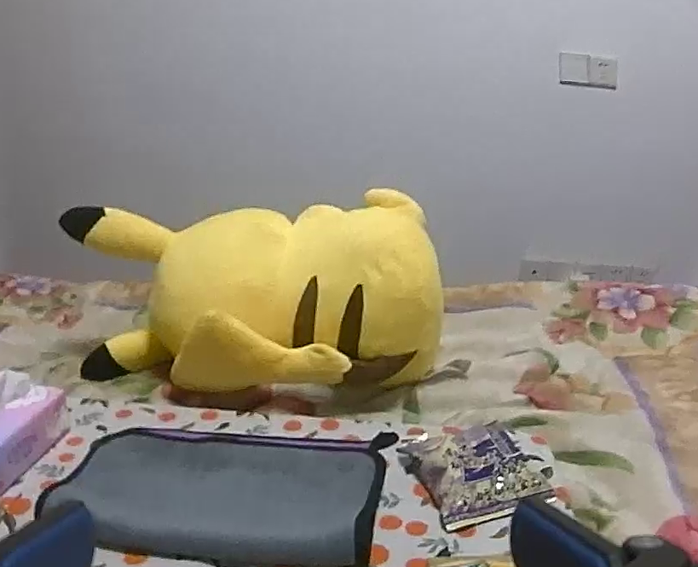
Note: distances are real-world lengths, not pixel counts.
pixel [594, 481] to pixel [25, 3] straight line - 2.08 m
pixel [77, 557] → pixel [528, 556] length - 0.09 m
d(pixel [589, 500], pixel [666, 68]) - 1.52 m
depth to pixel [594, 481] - 0.60 m
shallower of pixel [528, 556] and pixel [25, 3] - Pixel [528, 556]
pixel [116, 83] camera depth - 1.81 m
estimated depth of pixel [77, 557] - 0.11 m
